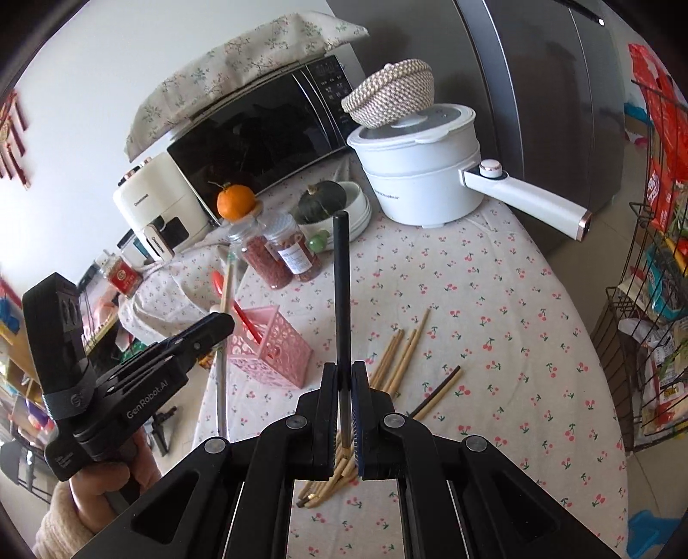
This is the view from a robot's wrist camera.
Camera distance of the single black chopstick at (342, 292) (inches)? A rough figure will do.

4 in

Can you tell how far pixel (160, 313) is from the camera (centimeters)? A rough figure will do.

67 cm

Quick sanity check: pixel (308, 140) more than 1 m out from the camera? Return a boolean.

false

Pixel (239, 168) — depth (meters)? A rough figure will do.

0.53 m

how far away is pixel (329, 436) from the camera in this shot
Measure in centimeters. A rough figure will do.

8 cm

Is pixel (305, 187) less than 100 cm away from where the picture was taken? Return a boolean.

true

